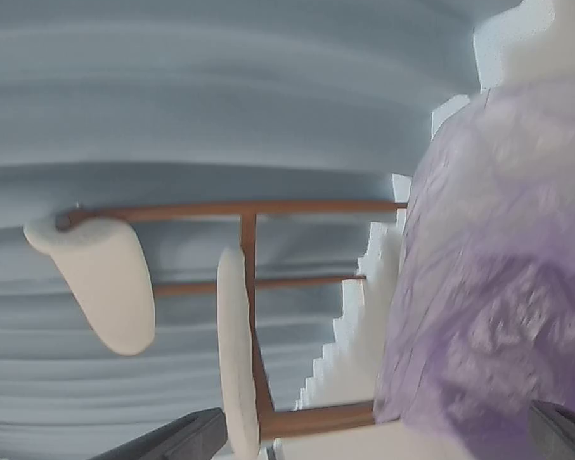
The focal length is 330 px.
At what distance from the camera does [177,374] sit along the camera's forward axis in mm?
1150

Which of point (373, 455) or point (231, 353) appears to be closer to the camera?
point (231, 353)

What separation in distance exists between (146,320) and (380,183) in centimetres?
66.1

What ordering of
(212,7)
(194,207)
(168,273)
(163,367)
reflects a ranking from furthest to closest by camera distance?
(163,367) > (168,273) > (194,207) > (212,7)

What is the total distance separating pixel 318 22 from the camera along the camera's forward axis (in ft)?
1.38

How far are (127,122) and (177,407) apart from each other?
1.39 meters

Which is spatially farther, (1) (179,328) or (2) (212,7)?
(1) (179,328)

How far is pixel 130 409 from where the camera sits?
1357 millimetres

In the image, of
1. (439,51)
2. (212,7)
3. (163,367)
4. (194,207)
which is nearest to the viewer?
(212,7)

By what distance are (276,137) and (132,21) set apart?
0.28 m

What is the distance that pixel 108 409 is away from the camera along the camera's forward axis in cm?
132.0

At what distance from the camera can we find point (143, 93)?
1.635 ft

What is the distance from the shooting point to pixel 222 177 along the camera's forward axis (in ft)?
2.08

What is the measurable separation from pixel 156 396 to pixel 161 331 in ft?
1.79

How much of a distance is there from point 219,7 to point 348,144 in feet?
1.05

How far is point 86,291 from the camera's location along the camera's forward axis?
2.410ft

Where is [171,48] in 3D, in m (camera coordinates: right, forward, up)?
(-0.167, 0.426, 0.243)

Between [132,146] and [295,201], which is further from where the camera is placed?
[295,201]

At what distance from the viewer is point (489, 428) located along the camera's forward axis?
9.37 inches

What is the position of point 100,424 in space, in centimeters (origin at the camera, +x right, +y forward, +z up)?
(-100.7, 146.9, -93.8)

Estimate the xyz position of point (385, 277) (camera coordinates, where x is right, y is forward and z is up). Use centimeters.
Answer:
(27.0, 88.6, -13.3)

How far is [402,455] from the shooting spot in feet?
2.47

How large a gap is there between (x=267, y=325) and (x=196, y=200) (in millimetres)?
541
